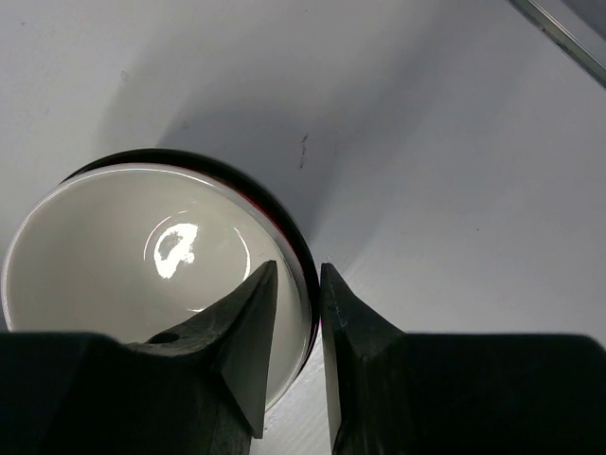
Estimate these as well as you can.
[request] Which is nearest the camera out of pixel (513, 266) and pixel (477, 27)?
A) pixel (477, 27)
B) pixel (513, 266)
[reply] A
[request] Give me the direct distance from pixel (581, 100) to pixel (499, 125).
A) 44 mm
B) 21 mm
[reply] A
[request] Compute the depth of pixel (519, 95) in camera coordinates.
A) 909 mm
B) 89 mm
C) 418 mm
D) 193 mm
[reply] D
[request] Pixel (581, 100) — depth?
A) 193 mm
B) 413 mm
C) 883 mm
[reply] A
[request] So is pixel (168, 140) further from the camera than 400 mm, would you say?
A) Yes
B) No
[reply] B
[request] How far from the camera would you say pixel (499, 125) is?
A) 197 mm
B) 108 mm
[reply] A
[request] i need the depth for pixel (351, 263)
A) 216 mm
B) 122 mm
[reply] A
